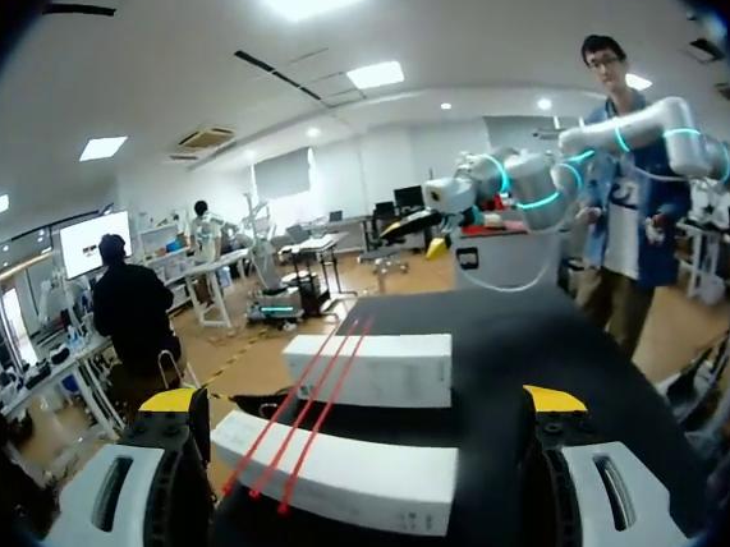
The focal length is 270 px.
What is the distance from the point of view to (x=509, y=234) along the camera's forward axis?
64.83 inches

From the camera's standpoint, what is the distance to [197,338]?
268.6cm

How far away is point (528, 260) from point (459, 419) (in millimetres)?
1650

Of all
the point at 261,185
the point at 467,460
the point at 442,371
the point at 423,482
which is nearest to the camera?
the point at 423,482

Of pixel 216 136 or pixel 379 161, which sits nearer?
pixel 216 136

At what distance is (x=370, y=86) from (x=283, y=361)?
336.6 cm

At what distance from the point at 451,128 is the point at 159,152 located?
197.37 inches

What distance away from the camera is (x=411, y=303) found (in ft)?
2.715

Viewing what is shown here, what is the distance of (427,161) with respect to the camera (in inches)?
183.66

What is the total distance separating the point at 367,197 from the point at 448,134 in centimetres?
201.2

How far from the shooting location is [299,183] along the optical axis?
549.7 centimetres

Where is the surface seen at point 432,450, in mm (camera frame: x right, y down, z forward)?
(63, 164, 207)

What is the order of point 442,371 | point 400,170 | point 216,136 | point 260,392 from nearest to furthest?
point 442,371 → point 260,392 → point 216,136 → point 400,170

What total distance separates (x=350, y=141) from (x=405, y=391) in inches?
211.21

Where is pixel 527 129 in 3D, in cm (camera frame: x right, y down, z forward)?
(304.0, -270.5, 388.4)

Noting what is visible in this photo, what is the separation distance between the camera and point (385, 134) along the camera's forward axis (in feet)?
15.451

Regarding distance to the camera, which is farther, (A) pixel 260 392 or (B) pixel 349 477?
(A) pixel 260 392

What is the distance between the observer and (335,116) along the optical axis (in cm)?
379.6

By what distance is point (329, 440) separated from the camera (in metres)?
0.240

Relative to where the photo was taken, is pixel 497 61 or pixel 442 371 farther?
pixel 497 61

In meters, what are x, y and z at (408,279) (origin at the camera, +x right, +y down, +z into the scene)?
(0.568, 0.076, 3.516)

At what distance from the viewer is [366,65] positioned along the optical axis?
2.333m

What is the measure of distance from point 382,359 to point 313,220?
18.130ft
